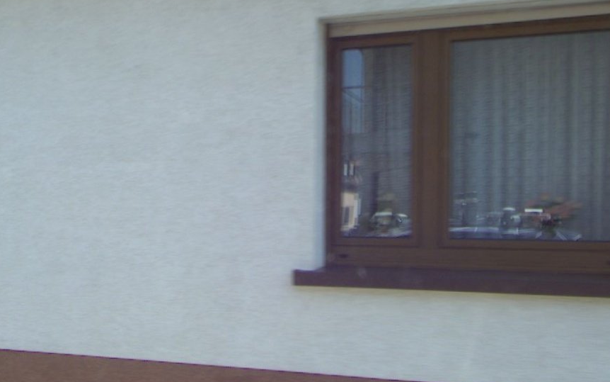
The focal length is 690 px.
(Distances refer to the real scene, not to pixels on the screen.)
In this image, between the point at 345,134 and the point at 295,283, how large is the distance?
87 centimetres

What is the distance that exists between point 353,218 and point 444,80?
0.96 metres

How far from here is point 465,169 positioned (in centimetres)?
400

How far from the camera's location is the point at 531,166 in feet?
13.0

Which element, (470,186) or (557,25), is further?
(470,186)

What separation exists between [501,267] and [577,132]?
2.87ft

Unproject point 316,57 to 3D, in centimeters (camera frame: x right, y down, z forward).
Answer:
(6, -68, 375)

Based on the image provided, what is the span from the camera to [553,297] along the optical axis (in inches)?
130

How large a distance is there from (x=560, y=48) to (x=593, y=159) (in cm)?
61

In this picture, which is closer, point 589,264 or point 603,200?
point 589,264

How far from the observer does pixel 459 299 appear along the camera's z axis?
3.50 m

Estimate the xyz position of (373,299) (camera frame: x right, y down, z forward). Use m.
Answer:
(0.36, 0.54, 3.62)

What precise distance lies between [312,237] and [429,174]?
0.71m

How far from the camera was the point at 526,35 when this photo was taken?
365cm

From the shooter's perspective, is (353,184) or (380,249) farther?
(353,184)

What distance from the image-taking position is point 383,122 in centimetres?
419

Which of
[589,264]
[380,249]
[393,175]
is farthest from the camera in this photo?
[393,175]

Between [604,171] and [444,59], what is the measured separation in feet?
3.44

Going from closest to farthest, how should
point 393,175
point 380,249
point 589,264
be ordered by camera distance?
point 589,264, point 380,249, point 393,175

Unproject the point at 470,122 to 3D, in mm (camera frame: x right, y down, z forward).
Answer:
(934, -367, 4019)

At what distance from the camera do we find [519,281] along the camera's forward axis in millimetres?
3561

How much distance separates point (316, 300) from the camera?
369 cm

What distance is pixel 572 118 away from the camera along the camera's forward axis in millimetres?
3975
